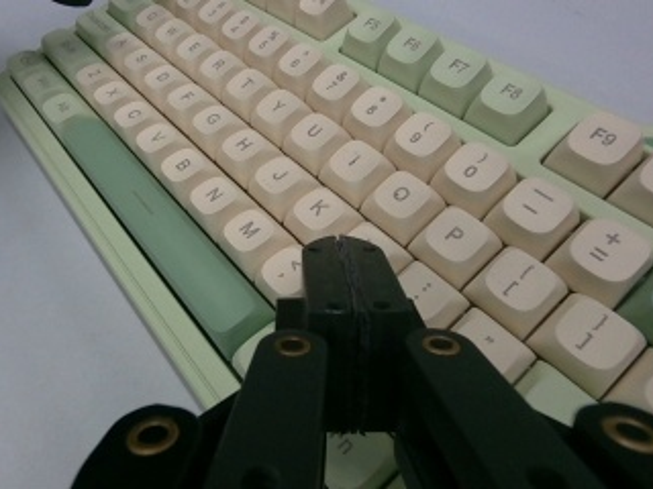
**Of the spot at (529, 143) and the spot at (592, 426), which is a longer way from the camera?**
spot at (529, 143)

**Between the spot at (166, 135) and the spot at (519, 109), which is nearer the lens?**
spot at (519, 109)

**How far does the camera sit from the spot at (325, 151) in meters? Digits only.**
0.140

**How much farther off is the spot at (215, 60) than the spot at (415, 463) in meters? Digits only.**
0.102

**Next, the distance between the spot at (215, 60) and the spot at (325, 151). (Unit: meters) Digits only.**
0.069

